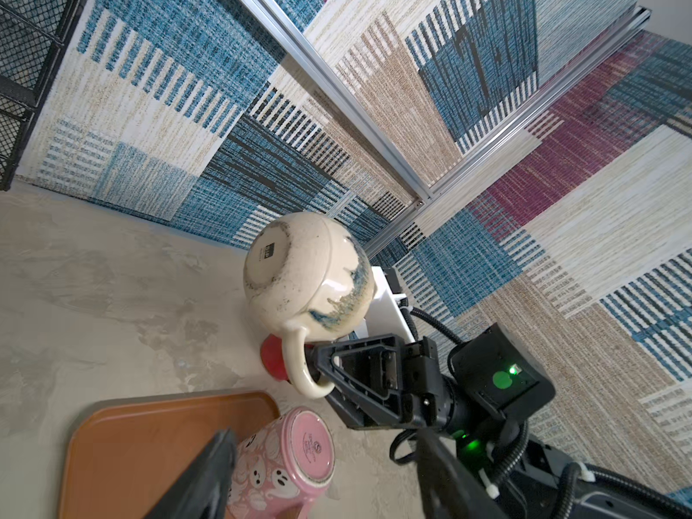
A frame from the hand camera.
Q: Depth to the point at (x=232, y=406), please.
[A] 189.3 centimetres
[B] 69.2 centimetres
[C] 114.5 centimetres
[D] 41.9 centimetres
A: D
Q: The point at (x=543, y=134) and the point at (x=1, y=235): which is further from the camera?
[A] the point at (x=1, y=235)
[B] the point at (x=543, y=134)
A: B
Q: Estimate the distance between the camera and the point at (x=49, y=392).
[A] 117.9 centimetres
[B] 57.0 centimetres
[C] 243.7 centimetres
[D] 27.6 centimetres
A: D
Q: Looking at this photo, what's the depth of the point at (x=523, y=466)?
[A] 13.7 centimetres
[B] 27.9 centimetres
A: B
